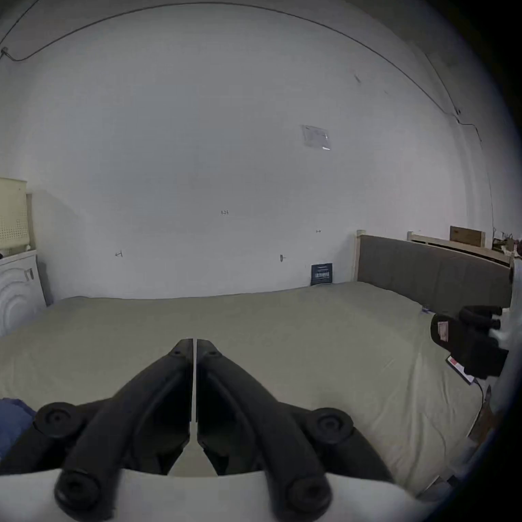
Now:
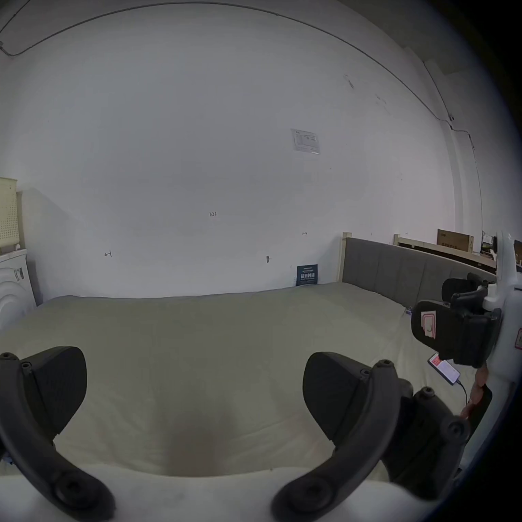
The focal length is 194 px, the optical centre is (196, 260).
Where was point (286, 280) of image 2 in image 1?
[300, 279]
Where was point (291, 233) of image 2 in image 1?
[304, 231]
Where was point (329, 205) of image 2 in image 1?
[342, 202]
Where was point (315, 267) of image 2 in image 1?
[330, 266]
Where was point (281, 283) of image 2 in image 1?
[295, 282]
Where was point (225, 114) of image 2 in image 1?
[234, 111]
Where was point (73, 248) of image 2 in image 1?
[84, 248]
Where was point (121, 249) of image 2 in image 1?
[132, 249]
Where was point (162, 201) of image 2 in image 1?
[173, 200]
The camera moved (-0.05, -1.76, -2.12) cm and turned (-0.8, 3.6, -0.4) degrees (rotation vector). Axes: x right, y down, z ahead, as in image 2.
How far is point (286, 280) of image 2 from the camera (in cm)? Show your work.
In image 1: (300, 279)
Lens distortion: too large to triangulate
Depth by eye ≈ 117.6 cm
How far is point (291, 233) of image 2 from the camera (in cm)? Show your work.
In image 1: (304, 231)
Lens distortion: too large to triangulate
Depth by eye ≈ 112.1 cm
